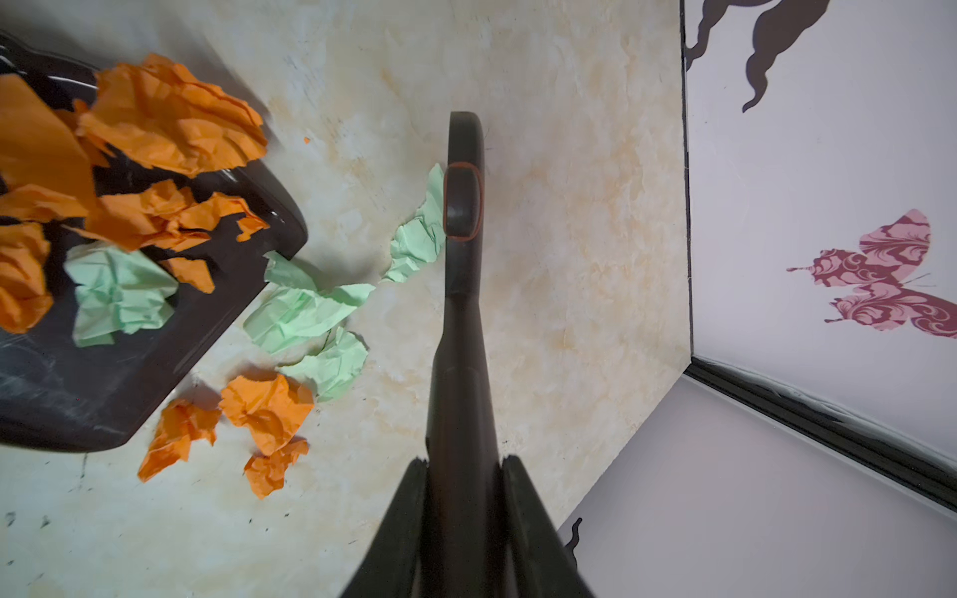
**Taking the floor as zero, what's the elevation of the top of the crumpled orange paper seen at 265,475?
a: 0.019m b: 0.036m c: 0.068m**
a

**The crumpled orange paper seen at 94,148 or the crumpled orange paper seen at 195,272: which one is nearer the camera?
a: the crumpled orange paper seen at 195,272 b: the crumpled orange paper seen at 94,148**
b

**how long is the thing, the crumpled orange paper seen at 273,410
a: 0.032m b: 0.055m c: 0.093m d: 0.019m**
b

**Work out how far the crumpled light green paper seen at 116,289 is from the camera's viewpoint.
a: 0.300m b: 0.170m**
b

